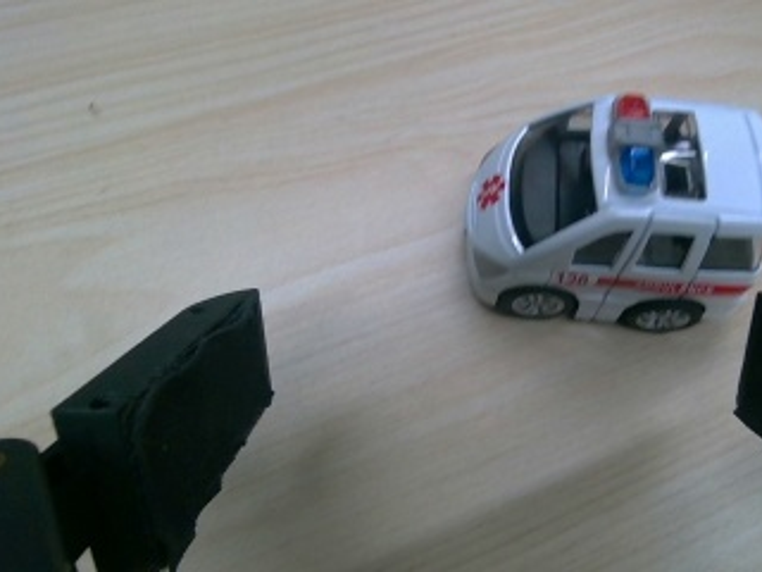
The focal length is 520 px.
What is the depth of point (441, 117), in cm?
14.7
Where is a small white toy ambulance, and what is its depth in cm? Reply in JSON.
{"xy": [627, 225], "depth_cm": 9.2}
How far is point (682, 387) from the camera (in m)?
0.117
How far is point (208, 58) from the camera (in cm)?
15.3
